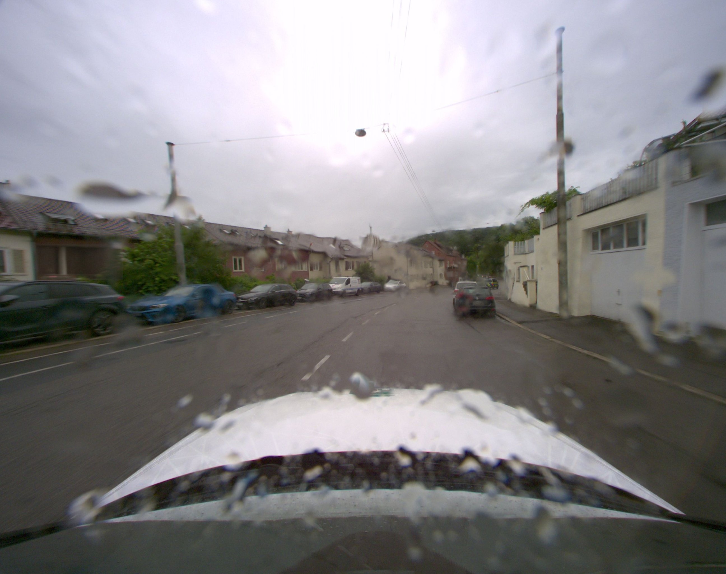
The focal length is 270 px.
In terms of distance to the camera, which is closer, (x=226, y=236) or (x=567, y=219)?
(x=567, y=219)

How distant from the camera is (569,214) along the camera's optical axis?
10859mm

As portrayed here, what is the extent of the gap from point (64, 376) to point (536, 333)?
1102cm

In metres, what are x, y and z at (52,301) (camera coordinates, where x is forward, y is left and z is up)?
(6.83, 7.93, -0.39)

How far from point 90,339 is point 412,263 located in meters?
47.7

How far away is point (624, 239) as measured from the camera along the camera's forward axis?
26.7 feet

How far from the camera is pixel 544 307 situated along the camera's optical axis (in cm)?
1275

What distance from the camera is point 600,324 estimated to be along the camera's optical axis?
843 centimetres

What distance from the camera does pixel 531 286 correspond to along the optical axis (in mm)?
14659

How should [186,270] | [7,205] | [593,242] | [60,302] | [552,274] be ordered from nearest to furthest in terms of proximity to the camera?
[60,302], [593,242], [552,274], [186,270], [7,205]

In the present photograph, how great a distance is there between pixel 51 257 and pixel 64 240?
1.23 metres

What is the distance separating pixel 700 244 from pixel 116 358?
1302cm

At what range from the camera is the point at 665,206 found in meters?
6.52

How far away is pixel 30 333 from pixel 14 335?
0.99 ft

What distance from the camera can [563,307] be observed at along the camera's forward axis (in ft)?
34.1

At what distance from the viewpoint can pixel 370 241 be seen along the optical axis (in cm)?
3944

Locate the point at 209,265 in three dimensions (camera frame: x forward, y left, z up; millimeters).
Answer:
(16076, 9370, 1175)

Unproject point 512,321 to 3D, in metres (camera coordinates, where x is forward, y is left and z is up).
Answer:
(10.69, -5.67, -1.38)

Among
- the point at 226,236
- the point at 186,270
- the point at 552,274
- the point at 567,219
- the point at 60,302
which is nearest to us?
the point at 60,302

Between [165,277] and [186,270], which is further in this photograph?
[186,270]

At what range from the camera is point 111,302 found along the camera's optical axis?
812 centimetres

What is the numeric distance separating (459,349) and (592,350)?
291 cm

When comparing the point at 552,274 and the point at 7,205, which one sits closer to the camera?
the point at 552,274
